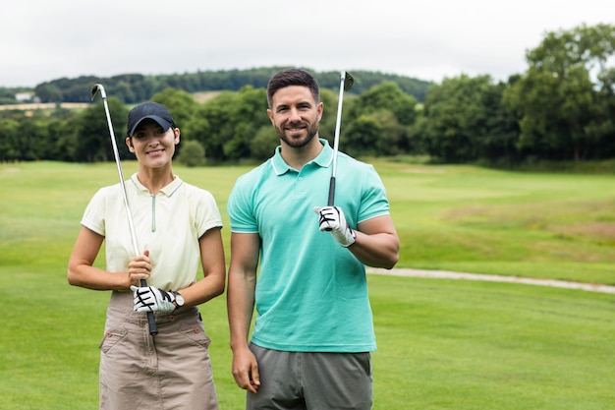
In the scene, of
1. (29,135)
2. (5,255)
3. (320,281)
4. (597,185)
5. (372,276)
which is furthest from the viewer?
(29,135)

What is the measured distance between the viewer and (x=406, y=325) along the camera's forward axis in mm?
10328

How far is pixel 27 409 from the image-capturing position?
6098 millimetres

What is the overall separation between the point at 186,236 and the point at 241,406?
9.81ft

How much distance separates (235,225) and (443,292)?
1098cm

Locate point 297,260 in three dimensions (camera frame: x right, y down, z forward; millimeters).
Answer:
(-42, 221, 3463)

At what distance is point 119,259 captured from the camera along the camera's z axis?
3.66 meters

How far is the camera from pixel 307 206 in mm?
3449

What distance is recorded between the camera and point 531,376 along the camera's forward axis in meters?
7.66

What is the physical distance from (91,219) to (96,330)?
6.01m

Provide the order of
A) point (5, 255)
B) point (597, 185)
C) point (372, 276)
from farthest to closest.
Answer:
point (597, 185)
point (5, 255)
point (372, 276)

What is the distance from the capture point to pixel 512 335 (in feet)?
32.4

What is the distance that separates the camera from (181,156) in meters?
71.4

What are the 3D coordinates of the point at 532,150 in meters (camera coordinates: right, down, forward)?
(19.34, -4.63, 73.81)

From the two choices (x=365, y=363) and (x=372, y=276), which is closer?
(x=365, y=363)

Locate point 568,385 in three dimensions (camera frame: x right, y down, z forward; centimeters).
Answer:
(221, 153, 730)

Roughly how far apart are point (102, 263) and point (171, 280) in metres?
17.3

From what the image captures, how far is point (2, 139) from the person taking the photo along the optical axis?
50281mm

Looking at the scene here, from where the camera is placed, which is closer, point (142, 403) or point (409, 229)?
point (142, 403)

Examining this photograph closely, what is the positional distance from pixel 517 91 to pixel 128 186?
6882cm

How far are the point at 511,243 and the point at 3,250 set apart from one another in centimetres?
1404

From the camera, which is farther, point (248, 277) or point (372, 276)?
point (372, 276)

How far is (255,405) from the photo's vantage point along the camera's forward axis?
11.6 feet
